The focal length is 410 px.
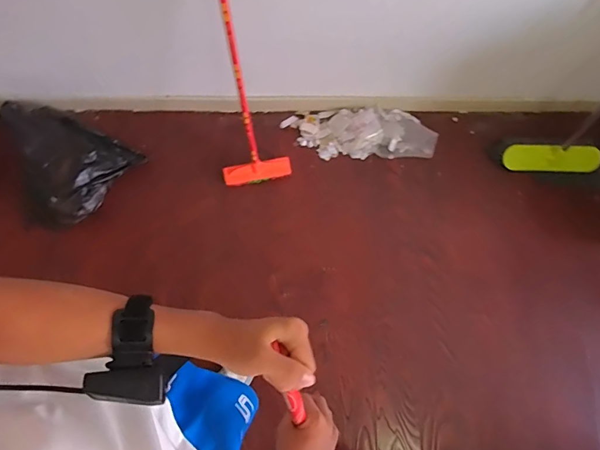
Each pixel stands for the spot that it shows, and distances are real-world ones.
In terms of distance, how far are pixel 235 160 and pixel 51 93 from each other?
784mm

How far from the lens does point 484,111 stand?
1703 mm

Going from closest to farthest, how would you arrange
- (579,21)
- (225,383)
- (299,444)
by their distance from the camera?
(299,444)
(225,383)
(579,21)

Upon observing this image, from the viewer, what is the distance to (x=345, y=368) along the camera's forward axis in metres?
1.445

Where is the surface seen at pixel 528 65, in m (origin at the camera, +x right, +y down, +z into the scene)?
(0.815, -0.570, 1.494)

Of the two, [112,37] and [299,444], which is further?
[112,37]

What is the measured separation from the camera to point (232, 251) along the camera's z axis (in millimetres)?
1543

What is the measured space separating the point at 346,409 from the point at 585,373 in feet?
2.751

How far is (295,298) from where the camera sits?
1507 mm

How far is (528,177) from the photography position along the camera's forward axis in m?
1.624

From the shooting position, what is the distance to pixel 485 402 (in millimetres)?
1366

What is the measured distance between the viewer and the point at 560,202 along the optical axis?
1596 millimetres

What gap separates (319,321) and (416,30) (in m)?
1.118

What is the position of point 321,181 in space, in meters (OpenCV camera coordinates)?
(0.082, -0.170, 1.611)

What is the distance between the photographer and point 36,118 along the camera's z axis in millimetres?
1492

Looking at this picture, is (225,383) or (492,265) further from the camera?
(492,265)

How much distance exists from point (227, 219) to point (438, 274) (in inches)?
31.04

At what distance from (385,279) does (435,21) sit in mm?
942

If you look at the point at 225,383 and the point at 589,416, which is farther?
the point at 589,416

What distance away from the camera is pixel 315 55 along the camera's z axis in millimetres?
1608

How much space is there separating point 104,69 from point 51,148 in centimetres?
37.4

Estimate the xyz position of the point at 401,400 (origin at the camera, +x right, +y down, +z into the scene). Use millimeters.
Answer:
(338, 586, 1379)

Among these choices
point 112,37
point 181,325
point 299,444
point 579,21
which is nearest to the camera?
point 181,325
